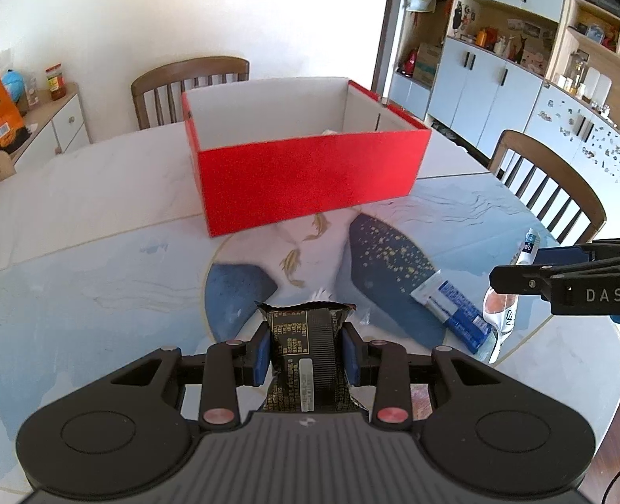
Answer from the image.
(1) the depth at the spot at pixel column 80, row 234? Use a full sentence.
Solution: The spot at pixel column 80, row 234 is at a depth of 297 mm.
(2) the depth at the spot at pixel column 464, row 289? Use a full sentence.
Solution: The spot at pixel column 464, row 289 is at a depth of 299 mm.
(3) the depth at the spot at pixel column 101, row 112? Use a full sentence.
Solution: The spot at pixel column 101, row 112 is at a depth of 862 mm.
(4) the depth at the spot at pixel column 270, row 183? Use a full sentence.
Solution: The spot at pixel column 270, row 183 is at a depth of 291 mm.
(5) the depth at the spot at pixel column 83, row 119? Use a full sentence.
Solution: The spot at pixel column 83, row 119 is at a depth of 835 mm.
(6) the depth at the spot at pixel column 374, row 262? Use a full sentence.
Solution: The spot at pixel column 374, row 262 is at a depth of 313 mm.
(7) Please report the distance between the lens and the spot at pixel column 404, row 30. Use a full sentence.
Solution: The spot at pixel column 404, row 30 has a depth from the camera of 2260 mm.
